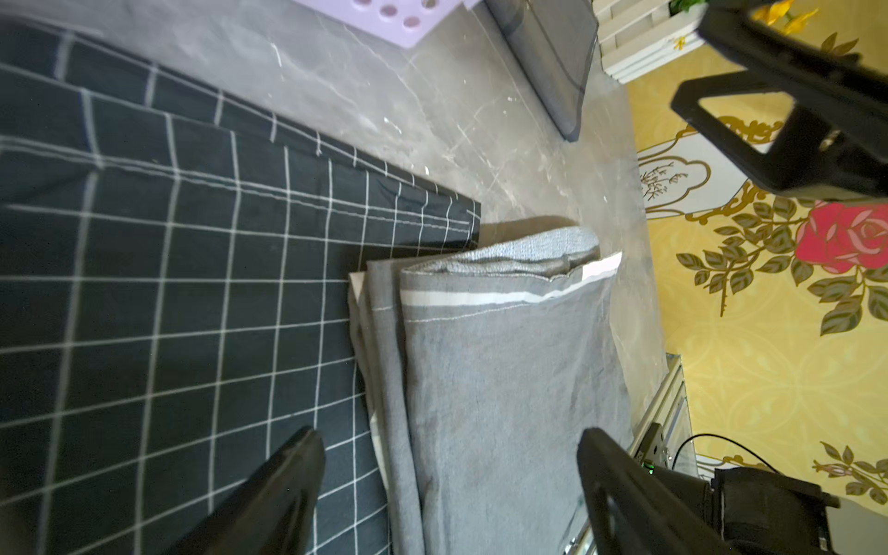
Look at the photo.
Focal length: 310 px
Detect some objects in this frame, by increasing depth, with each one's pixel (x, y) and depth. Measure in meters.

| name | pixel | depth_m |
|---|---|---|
| black checkered cloth | [178, 252] | 0.102 |
| gray folded cloth | [484, 371] | 0.180 |
| dark gray folded fabric | [553, 43] | 0.326 |
| white wooden planter box | [636, 38] | 0.419 |

